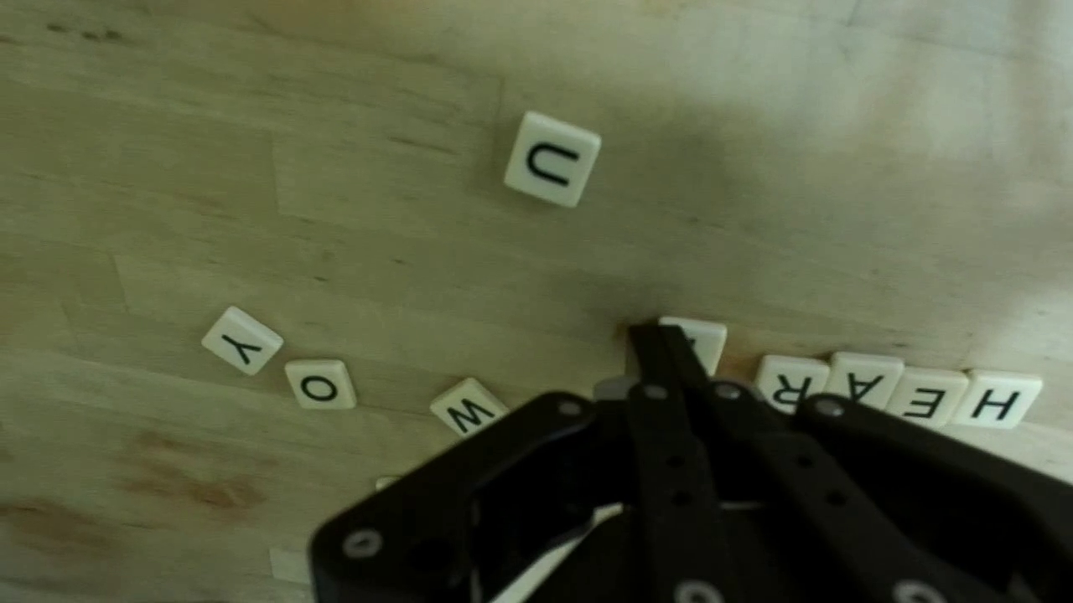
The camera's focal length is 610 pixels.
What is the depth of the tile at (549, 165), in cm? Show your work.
Actual span ≈ 1.9 cm
Edges: (538, 198), (565, 122)
Span in the image = √((565 - 538)² + (198 - 122)²) = 81 px
Depth = focal length × actual span / span in the image = 610 × 1.9 / 81 = 14.3 cm
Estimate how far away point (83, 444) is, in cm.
23.2
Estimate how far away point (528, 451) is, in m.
0.106
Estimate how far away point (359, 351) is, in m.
0.191
